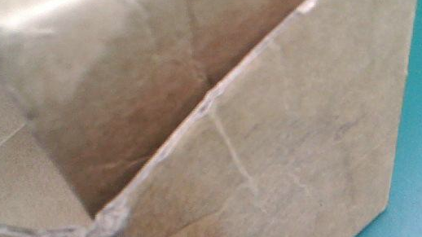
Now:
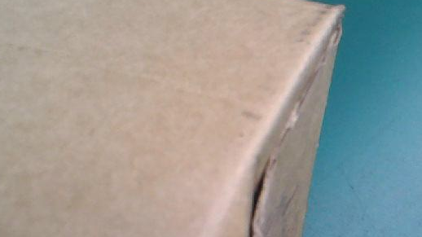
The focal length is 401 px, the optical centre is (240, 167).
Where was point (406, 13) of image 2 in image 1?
out of view
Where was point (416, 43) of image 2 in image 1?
out of view
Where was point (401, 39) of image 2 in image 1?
out of view
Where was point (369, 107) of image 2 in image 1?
out of view
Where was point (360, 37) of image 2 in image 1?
out of view
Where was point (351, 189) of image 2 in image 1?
out of view
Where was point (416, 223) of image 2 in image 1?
out of view
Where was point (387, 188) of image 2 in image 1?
out of view
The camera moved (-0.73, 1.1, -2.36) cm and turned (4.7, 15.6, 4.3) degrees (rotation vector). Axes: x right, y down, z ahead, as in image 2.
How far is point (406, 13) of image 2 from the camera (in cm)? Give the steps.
Match in image 1: out of view, so can't triangulate
Depth by eye ≈ 34.7 cm
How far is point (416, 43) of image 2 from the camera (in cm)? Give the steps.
Match in image 1: out of view, so can't triangulate
Depth by eye ≈ 33.3 cm
